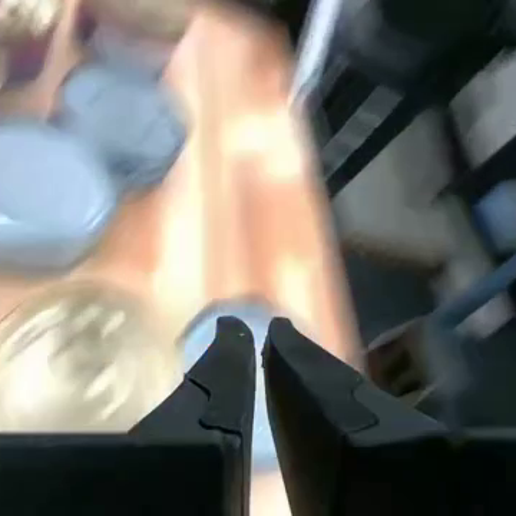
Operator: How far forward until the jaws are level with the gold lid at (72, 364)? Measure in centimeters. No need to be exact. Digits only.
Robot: 6
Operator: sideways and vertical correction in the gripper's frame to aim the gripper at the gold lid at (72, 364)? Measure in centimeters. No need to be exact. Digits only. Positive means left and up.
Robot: (+7, -5)
